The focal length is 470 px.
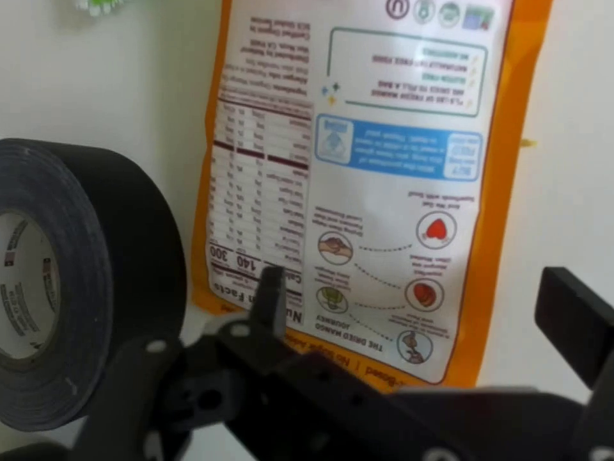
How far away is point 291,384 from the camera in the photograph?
8.8 cm

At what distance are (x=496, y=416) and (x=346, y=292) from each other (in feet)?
0.341

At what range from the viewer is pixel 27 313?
0.295m

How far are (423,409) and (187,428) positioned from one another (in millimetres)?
59

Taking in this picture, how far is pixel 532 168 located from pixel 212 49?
0.539ft

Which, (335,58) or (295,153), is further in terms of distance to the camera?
(295,153)

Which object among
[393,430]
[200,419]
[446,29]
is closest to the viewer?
[393,430]

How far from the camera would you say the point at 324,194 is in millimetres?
178

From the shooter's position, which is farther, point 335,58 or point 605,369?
point 335,58

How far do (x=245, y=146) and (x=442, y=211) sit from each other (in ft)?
0.267

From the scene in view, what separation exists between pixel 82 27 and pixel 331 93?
20.6 centimetres

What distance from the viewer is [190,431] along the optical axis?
0.384 feet

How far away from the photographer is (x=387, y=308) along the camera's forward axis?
184mm

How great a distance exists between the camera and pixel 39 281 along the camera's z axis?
1.012 ft

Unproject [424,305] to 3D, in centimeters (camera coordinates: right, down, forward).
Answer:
(4.5, 2.8, 17.7)

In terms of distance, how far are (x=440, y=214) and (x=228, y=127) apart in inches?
3.60

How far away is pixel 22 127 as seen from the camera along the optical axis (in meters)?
0.323

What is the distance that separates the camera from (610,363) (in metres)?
0.093

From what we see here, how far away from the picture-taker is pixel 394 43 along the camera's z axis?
151mm

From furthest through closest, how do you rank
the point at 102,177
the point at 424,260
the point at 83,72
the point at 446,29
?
the point at 83,72 → the point at 102,177 → the point at 424,260 → the point at 446,29

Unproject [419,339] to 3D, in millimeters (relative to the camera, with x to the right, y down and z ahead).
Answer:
(44, 42, 182)

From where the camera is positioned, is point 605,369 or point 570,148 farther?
point 570,148

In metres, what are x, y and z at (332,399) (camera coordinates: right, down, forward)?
(0.005, 0.031, 0.084)
